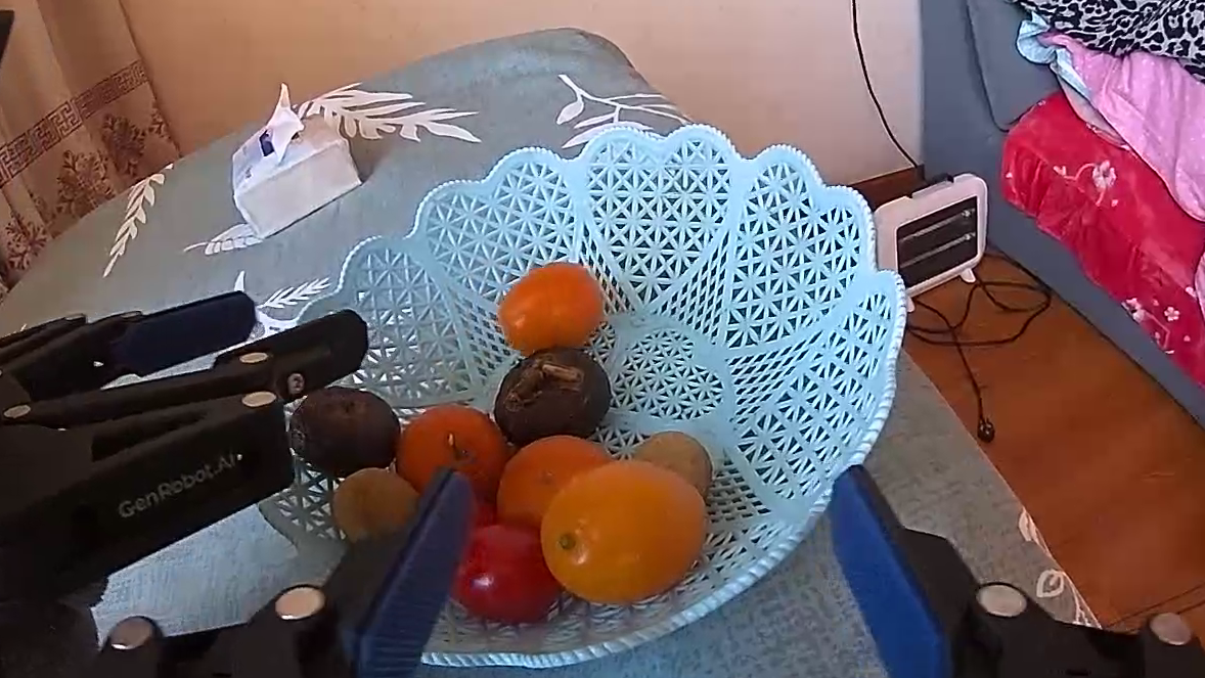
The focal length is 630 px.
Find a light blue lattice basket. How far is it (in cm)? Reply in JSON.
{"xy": [755, 261], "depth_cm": 23.4}
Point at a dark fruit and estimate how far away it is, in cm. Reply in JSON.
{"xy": [552, 396], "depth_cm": 20.6}
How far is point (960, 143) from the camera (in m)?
1.355
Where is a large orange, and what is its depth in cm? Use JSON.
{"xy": [624, 529], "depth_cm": 13.6}
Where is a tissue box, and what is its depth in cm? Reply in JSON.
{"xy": [295, 174], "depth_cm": 39.8}
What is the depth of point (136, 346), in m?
0.149
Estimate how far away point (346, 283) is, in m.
0.239
